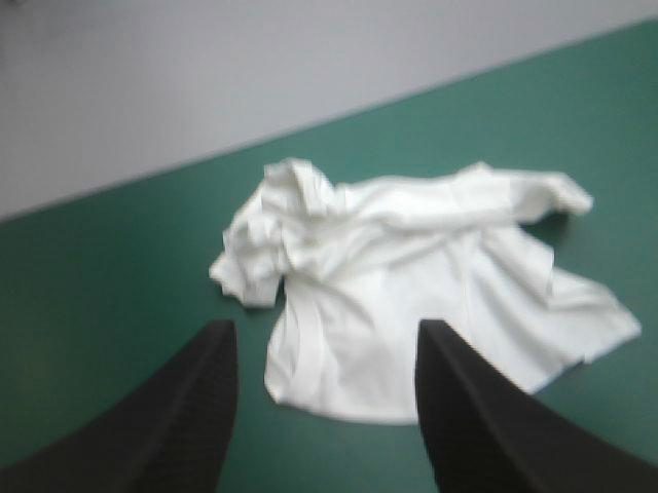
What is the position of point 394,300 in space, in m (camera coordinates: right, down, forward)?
(0.070, 0.080, 0.512)

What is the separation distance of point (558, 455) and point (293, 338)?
0.446 m

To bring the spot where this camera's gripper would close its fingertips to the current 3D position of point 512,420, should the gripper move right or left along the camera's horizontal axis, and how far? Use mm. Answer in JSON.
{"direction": "right", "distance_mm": 26}

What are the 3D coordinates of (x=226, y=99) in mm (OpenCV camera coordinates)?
(-134, -166, 693)

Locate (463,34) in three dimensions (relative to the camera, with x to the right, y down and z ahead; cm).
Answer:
(20.4, -27.7, 75.9)

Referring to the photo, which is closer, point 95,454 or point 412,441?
point 95,454

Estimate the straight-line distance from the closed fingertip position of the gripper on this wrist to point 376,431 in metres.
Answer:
0.377

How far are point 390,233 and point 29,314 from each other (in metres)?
0.381

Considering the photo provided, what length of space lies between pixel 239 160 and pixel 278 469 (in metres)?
0.354

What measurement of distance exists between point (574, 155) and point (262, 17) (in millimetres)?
488

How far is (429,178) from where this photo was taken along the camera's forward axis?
24.03 inches

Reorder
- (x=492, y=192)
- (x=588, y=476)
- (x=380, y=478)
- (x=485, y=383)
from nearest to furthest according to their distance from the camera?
(x=588, y=476), (x=485, y=383), (x=380, y=478), (x=492, y=192)

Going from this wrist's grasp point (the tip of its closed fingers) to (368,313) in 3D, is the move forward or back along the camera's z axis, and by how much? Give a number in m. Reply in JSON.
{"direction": "forward", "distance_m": 0.376}

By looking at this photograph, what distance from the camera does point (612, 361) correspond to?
491mm

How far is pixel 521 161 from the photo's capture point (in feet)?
2.029

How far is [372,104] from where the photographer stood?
0.685 metres

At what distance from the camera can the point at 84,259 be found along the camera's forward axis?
0.559 meters

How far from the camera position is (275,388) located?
478mm

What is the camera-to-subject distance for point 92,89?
710 millimetres

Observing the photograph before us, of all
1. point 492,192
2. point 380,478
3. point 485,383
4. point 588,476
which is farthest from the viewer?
point 492,192

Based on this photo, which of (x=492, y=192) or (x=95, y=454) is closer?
(x=95, y=454)

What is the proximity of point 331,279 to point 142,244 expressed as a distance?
0.218 m

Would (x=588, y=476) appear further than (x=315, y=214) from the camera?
No

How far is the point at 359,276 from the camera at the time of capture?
0.520 metres

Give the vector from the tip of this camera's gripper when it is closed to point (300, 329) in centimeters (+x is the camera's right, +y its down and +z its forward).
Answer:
(-2.6, 7.6, 38.3)

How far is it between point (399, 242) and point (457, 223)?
67 millimetres

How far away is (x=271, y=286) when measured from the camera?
0.516 metres
